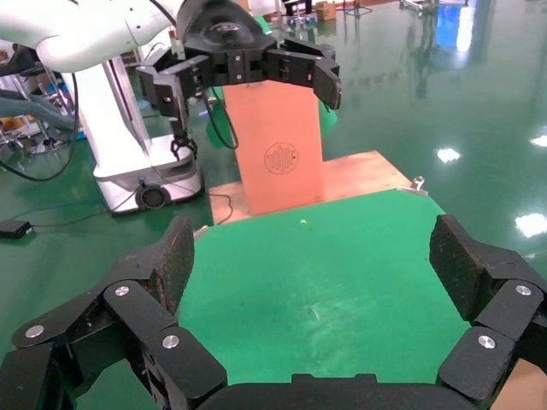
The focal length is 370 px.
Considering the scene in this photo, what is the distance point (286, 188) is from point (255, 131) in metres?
0.25

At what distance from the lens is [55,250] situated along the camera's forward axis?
1.58 metres

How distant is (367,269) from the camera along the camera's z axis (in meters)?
0.63

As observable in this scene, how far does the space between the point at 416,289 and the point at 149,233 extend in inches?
49.80

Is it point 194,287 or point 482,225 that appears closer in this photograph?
point 194,287

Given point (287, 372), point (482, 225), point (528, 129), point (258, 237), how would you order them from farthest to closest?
point (528, 129), point (482, 225), point (258, 237), point (287, 372)

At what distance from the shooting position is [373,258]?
2.142 ft

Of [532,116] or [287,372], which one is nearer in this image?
[287,372]

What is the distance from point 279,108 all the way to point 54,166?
5.340 ft

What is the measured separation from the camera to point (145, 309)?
0.09 meters

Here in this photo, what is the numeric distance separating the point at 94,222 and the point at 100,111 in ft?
1.71

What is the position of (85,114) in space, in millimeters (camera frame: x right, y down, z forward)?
(-717, -348, 1457)

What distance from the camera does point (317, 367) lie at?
1.653 feet

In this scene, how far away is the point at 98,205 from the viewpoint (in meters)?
1.81

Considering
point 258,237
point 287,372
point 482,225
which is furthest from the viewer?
point 482,225

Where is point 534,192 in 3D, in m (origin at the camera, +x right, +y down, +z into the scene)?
(0.984, -0.047, 1.350)

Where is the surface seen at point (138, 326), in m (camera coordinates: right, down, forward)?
(-0.031, 0.028, 0.087)

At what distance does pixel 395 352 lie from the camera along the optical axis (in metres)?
0.51

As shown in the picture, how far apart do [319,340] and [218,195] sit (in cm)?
120.1

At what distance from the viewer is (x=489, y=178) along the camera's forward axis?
1.45 metres

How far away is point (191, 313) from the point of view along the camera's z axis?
23.37 inches

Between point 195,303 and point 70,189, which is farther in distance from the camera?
point 70,189

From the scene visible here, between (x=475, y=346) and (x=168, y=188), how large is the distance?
169.5 centimetres
